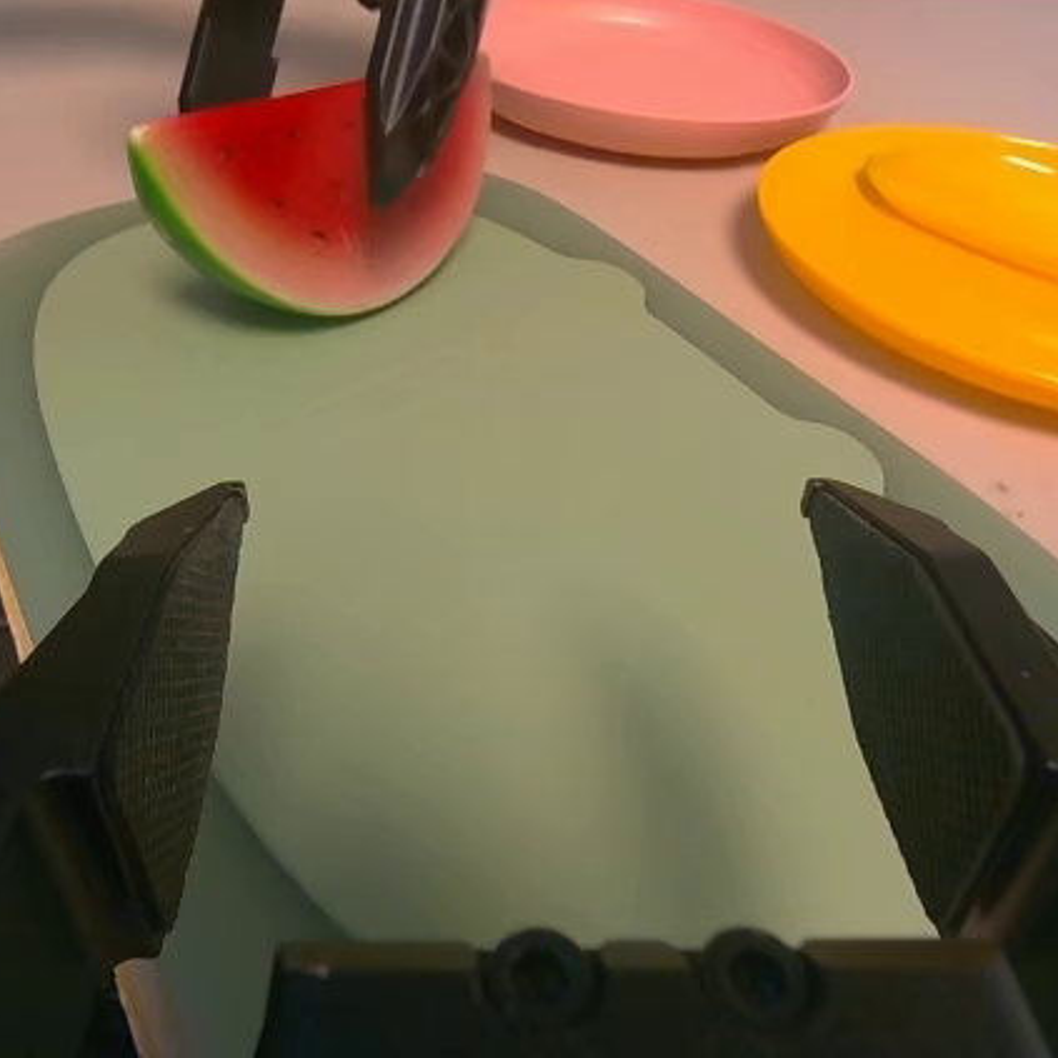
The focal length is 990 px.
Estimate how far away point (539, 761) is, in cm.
18.0
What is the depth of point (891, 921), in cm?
16.1
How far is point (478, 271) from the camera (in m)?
0.310
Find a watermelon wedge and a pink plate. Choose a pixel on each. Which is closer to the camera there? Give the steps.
Watermelon wedge: at (251, 188), depth ≈ 24.9 cm
Pink plate: at (646, 71), depth ≈ 45.4 cm
Comparison: 24.9 < 45.4
Closer to the camera: watermelon wedge
